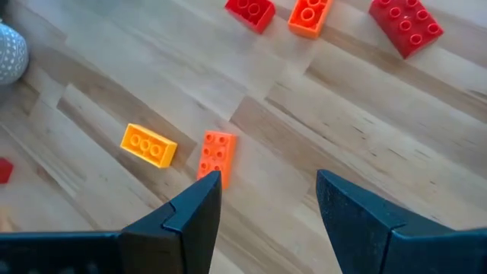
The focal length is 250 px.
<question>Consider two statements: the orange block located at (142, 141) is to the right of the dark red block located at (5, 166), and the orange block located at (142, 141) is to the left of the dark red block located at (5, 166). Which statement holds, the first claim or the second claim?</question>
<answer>the first claim</answer>
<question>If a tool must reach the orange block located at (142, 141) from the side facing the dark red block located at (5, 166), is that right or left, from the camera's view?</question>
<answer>left</answer>
